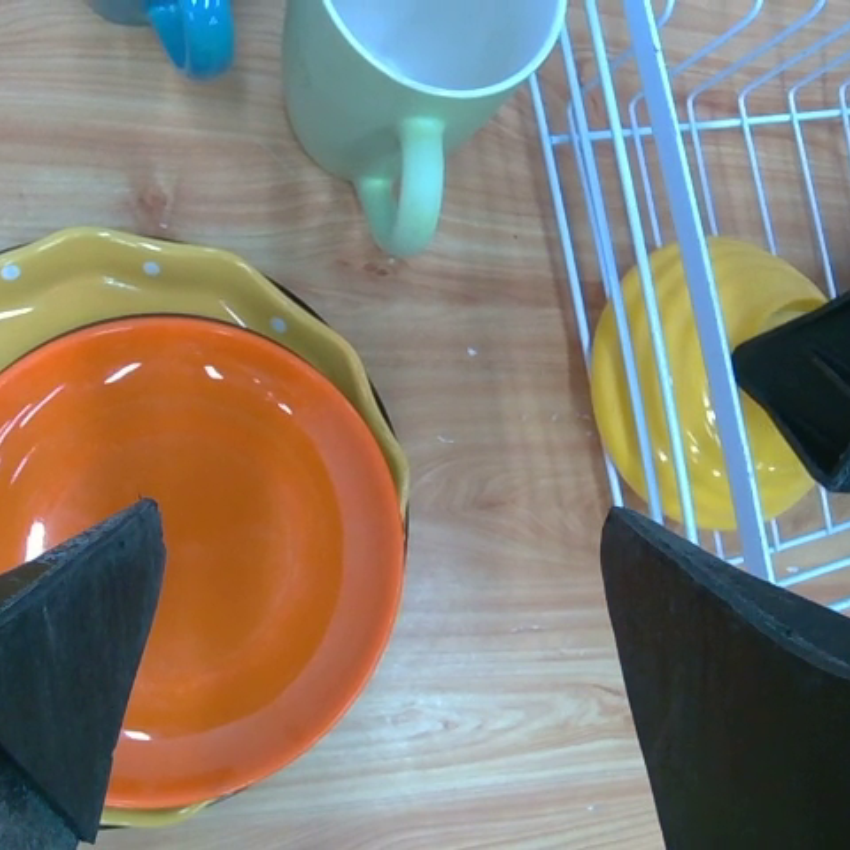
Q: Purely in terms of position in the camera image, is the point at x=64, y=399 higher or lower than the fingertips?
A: The point at x=64, y=399 is higher in the camera image.
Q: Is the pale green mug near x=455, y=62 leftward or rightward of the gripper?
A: Confirmed: right.
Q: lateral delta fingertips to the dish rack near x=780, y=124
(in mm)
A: I'd say 198 millimetres to the right.
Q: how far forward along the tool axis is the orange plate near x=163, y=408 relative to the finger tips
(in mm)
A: 83 millimetres in the pointing direction.
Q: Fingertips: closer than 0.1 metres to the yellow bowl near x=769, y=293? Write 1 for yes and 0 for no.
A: 0
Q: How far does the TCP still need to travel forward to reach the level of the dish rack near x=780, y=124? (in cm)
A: 28.3 centimetres along the approach axis.
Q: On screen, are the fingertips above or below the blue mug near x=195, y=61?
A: The fingertips appear below the blue mug near x=195, y=61 in the shot.
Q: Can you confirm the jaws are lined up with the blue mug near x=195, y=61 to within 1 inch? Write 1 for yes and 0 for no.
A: 0
